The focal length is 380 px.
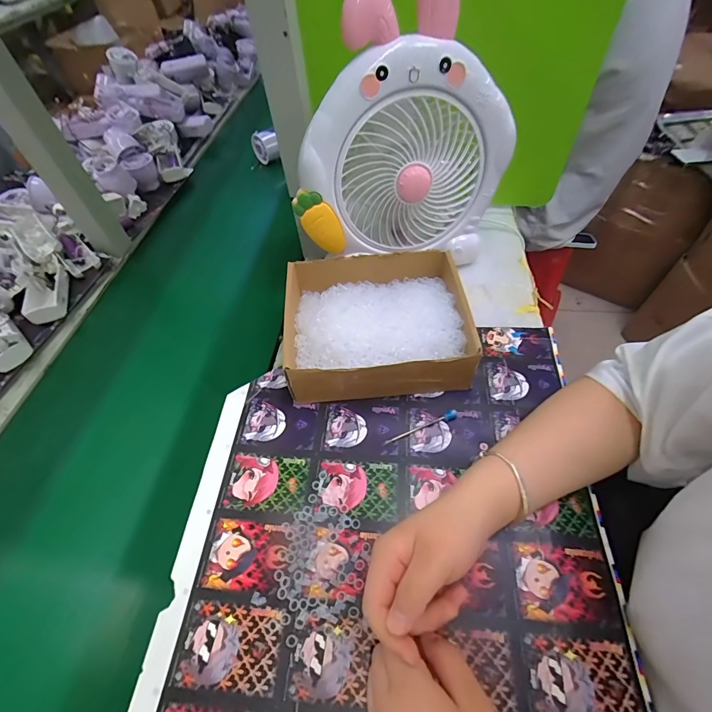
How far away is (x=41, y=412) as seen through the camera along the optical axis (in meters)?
0.590

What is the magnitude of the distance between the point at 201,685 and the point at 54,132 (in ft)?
2.142

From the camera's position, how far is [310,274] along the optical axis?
1.620ft

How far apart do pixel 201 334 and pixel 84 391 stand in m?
0.208

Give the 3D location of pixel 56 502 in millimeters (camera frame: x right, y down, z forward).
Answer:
(-472, 230, 594)

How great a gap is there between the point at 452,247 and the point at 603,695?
0.476 meters

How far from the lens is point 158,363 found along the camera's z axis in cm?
70.1

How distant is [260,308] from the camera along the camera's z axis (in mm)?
706

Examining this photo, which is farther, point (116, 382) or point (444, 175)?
point (116, 382)

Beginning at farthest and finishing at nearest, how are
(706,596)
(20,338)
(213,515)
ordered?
(20,338) → (213,515) → (706,596)

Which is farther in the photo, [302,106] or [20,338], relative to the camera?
[20,338]

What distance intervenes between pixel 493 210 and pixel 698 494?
484 mm

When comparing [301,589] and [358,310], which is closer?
[301,589]

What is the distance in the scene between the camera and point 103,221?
0.585 m

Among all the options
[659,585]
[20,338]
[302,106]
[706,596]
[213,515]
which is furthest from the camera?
[20,338]

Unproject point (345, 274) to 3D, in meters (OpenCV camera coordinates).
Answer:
(-0.013, -0.108, 0.502)

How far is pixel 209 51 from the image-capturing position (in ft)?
3.099

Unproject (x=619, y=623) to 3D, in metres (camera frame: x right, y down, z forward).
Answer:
(0.213, 0.217, 0.305)

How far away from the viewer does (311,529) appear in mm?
357

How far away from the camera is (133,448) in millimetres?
687

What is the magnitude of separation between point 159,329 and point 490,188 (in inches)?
23.22

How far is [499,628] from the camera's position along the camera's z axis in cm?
30.8

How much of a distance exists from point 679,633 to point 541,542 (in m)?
0.100
